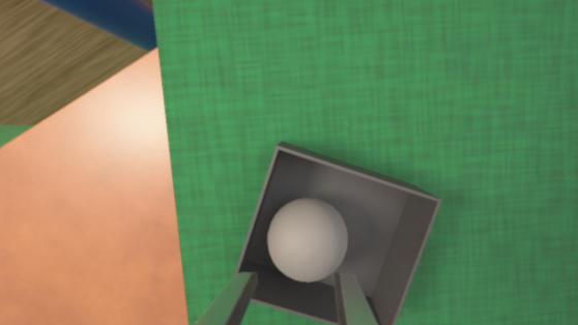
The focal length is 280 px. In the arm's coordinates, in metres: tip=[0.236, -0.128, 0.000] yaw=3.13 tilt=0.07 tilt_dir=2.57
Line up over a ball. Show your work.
Ball: pixel (308, 239)
Spot straight below the gripper: (298, 210)
Offset right in the image ≈ 0.007 m
Offset up in the image ≈ -0.017 m
Image right, in the arm's axes = (cos(yaw), sin(yaw)) = (cos(3.13), sin(3.13)) = (-1.000, 0.012)
Image up, in the arm's axes = (-sin(yaw), cos(yaw)) = (-0.012, -1.000)
Move = offset right × image right + offset up × image up = 0.007 × (-1.000, 0.012) + (-0.017) × (-0.012, -1.000) = (-0.007, 0.017) m
Target = tip + move = (0.236, -0.128) + (-0.007, 0.017) = (0.229, -0.111) m
Length of the move = √((-0.007)² + 0.017²) = 0.018 m
Lined up before moving (within 0.02 m)? 0.018 < 0.02, so yes
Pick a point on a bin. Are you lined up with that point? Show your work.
Bin: pixel (372, 232)
Spot straight below the gripper: (298, 210)
Offset right in the image ≈ 0.070 m
Offset up in the image ≈ -0.038 m
Image right, in the arm's axes = (cos(yaw), sin(yaw)) = (cos(3.13), sin(3.13)) = (-1.000, 0.012)
Image up, in the arm's axes = (-sin(yaw), cos(yaw)) = (-0.012, -1.000)
Move = offset right × image right + offset up × image up = 0.070 × (-1.000, 0.012) + (-0.038) × (-0.012, -1.000) = (-0.070, 0.039) m
Target = tip + move = (0.236, -0.128) + (-0.070, 0.039) = (0.166, -0.089) m
Length of the move = √((-0.070)² + 0.039²) = 0.080 m
Lined up (within 0.02 m)? 0.080 ≥ 0.02, so no
